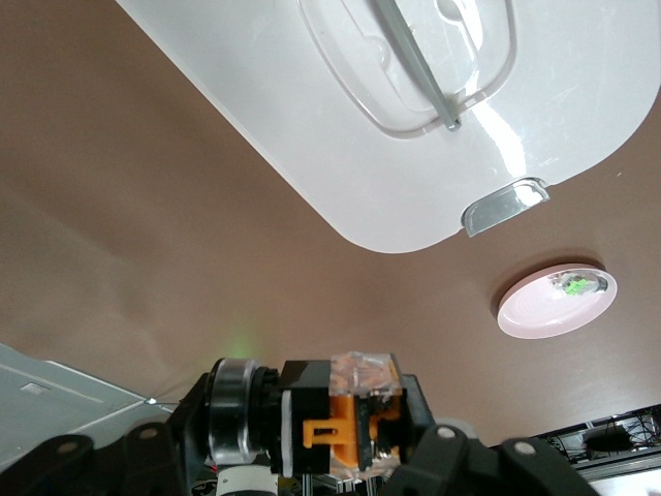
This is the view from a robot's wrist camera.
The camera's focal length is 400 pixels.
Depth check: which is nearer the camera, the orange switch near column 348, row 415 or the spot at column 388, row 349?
the orange switch near column 348, row 415
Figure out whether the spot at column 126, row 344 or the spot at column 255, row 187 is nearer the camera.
the spot at column 255, row 187
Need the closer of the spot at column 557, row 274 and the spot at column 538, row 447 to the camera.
the spot at column 538, row 447
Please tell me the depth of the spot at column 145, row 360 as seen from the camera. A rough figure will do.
28 inches
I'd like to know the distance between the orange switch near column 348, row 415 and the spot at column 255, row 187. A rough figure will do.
15 inches
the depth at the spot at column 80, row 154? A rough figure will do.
17 inches
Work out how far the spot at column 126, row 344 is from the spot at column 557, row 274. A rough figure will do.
28 inches
